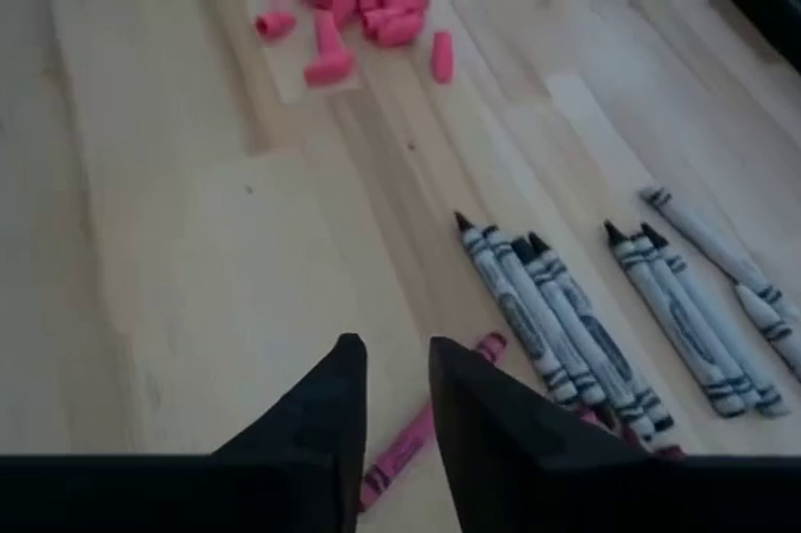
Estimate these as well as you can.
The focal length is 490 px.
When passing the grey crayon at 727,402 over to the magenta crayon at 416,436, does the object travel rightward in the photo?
No
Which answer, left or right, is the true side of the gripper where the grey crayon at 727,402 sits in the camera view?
Right
